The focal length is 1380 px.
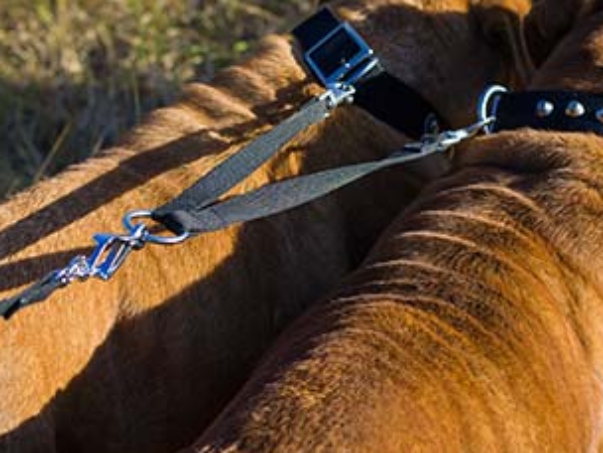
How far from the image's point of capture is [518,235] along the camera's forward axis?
2960 mm

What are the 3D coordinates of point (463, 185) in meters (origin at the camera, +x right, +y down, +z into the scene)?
(0.37, -0.09, 3.19)

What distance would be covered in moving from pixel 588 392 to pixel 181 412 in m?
0.88

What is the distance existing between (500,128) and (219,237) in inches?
30.0

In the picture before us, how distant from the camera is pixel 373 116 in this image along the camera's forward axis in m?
3.68

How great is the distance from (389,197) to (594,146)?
60 centimetres

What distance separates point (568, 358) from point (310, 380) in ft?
2.03

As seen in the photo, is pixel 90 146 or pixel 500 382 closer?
pixel 500 382

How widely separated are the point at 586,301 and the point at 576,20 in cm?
101

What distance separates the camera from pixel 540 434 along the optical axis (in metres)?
2.61

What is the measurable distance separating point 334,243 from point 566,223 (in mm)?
654

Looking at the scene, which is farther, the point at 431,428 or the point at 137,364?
the point at 137,364

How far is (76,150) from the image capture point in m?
4.99

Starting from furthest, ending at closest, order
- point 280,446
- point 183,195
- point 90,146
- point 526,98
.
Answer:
point 90,146 > point 526,98 > point 183,195 > point 280,446

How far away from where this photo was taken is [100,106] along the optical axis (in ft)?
16.7

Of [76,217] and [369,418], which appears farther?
[76,217]

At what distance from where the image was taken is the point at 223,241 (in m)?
3.21

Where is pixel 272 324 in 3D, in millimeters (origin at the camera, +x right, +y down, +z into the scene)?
(-68, 233, 3278)

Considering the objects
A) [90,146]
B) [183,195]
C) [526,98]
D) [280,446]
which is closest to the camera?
[280,446]

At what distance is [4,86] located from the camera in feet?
17.1

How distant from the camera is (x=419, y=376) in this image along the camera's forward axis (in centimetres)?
247

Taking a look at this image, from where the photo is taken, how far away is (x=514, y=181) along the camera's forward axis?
317 cm

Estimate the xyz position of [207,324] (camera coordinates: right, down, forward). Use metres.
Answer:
(-0.21, 0.22, 3.11)
